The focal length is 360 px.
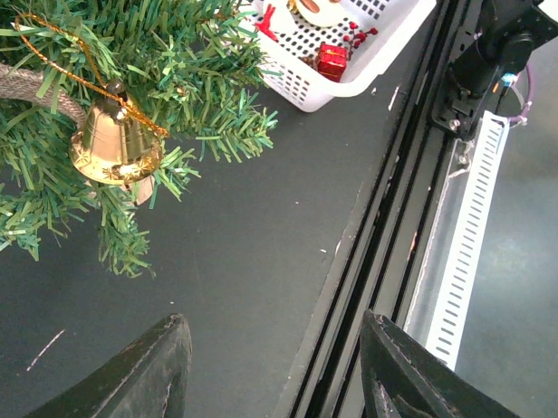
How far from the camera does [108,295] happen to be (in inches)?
13.48

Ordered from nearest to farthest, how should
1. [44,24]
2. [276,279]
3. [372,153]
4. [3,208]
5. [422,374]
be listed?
[422,374] < [44,24] < [3,208] < [276,279] < [372,153]

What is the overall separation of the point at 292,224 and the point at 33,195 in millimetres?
269

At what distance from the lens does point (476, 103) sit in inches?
19.90

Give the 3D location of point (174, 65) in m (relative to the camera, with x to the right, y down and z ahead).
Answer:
(-0.041, -0.057, 0.140)

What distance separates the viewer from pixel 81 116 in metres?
0.144

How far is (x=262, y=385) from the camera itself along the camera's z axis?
348 mm

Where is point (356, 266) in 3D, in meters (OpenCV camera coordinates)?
(0.089, 0.066, 0.412)

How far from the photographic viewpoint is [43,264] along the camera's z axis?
33.8 cm

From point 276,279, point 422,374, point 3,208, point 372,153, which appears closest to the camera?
point 422,374

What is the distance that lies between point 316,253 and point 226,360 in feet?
0.480

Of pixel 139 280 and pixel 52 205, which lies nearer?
pixel 52 205

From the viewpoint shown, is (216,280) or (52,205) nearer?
(52,205)

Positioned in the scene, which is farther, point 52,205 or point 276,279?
point 276,279

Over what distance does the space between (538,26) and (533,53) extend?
0.246m

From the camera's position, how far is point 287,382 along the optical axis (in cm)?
35.5

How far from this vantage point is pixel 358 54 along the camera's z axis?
48.4 cm

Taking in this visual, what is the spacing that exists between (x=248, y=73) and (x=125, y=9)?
6.8 centimetres

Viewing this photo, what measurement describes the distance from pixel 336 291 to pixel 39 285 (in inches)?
11.77

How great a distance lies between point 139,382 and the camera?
0.065m

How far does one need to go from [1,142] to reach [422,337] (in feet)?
1.348

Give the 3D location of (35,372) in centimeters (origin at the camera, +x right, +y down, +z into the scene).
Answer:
(-21.6, 14.5, 31.1)

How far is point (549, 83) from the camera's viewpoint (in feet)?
1.877
